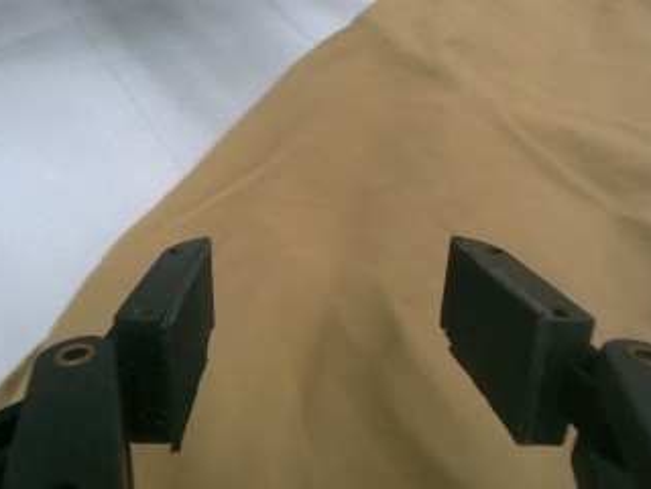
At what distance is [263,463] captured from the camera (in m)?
0.131

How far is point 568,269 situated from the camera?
166mm

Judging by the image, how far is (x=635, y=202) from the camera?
181 millimetres

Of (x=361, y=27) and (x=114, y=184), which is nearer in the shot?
(x=114, y=184)

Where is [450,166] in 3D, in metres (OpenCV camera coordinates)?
(0.049, -0.031, 0.180)

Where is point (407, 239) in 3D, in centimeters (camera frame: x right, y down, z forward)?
(3.0, -0.2, 16.5)

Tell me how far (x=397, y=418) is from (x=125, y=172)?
0.473ft

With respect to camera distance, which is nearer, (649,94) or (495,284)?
(495,284)

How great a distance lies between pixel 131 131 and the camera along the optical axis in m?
0.194

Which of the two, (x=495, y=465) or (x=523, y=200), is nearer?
(x=495, y=465)

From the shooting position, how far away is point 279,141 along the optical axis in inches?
7.45

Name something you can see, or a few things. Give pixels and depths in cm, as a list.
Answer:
- trousers [428,153]: 18.1 cm

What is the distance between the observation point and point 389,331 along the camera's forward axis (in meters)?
0.151

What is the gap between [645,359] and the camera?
0.066m

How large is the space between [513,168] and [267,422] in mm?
135

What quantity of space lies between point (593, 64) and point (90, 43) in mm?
251

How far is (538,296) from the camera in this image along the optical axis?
0.076 meters

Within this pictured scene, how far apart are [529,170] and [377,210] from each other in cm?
6.6
